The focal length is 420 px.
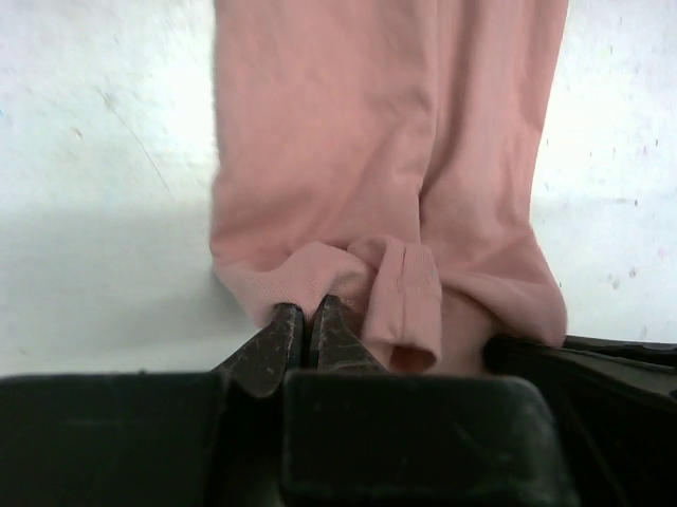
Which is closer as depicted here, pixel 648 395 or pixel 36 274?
pixel 648 395

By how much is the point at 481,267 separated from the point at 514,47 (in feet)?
0.390

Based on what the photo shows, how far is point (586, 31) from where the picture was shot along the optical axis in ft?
0.786

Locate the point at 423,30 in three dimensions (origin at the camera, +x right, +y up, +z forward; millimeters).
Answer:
(44, 107, 194)

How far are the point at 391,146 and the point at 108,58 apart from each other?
131 millimetres

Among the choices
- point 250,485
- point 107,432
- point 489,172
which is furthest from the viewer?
point 489,172

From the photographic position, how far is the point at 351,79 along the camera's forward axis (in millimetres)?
198

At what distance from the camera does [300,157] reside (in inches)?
7.67

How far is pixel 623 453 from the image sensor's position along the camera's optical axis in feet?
0.396

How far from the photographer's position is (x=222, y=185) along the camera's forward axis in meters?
0.189

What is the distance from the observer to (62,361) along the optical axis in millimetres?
189

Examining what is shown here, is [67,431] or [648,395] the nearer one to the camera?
[67,431]

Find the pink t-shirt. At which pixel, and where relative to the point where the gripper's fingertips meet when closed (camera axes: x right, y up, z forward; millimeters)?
[370, 127], offset (25, 81, 54)

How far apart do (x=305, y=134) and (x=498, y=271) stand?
0.125m

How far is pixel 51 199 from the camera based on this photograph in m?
0.177

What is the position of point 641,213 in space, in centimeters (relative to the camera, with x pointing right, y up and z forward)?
(20.9, 2.9, 27.6)

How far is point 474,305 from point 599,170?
159 mm

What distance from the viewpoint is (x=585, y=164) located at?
256 millimetres
